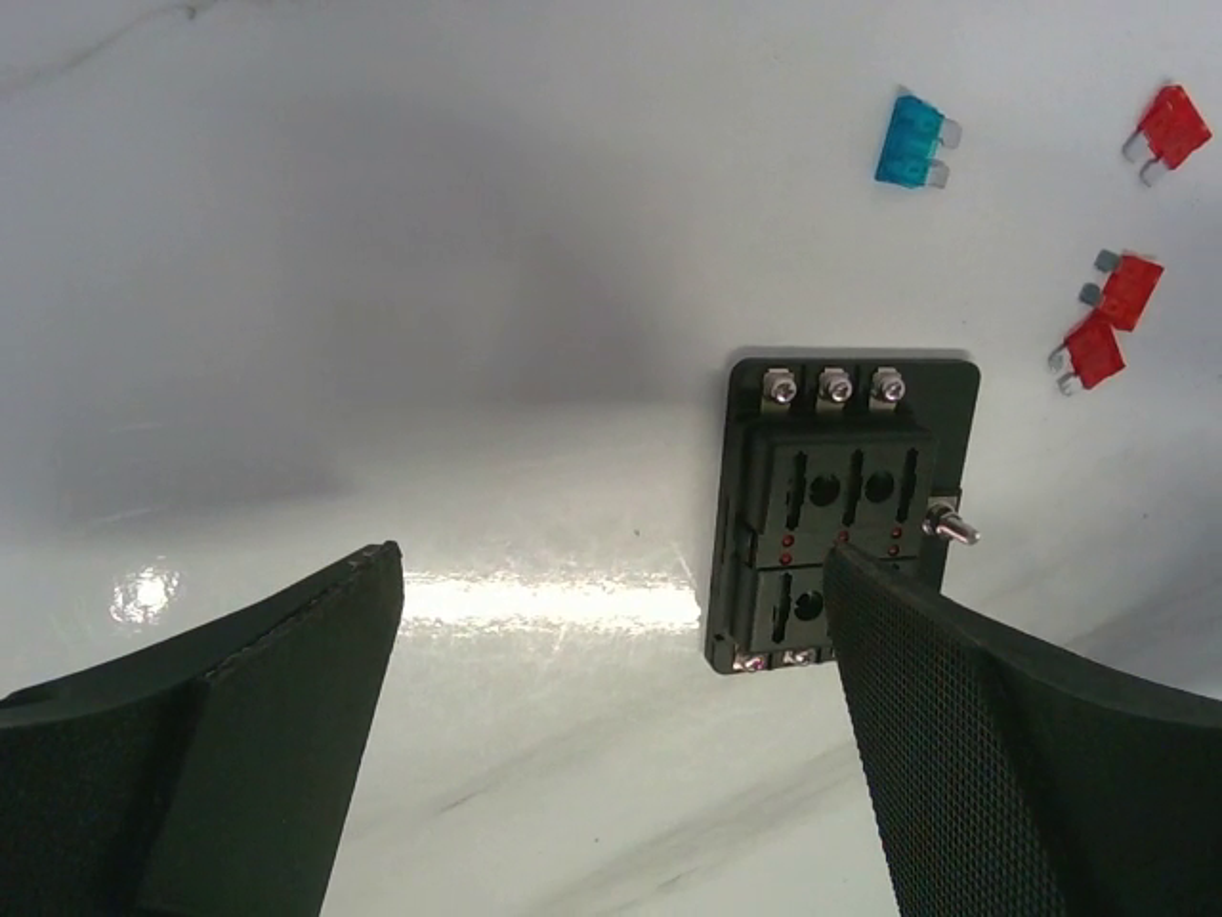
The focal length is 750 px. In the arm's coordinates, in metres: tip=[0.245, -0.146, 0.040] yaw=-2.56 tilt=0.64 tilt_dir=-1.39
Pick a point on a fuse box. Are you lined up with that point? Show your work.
Fuse box: at (841, 497)
Going straight down, the gripper lands at: (547, 498)
Error right in the image ≈ 0.067 m
Error up in the image ≈ 0.000 m
Image right, in the arm's axes = (cos(yaw), sin(yaw)) = (cos(-2.56), sin(-2.56)) = (-0.836, -0.549)
Image up, in the arm's axes = (-sin(yaw), cos(yaw)) = (0.549, -0.836)
Move = error right × image right + error up × image up = 0.067 × (-0.836, -0.549) + 0.000 × (0.549, -0.836) = (-0.056, -0.037) m
New position = tip + move = (0.245, -0.146) + (-0.056, -0.037) = (0.189, -0.183) m
Distance to move = √((-0.056)² + (-0.037)²) = 0.067 m
Lined up (within 0.02 m)? 0.067 ≥ 0.02, so no
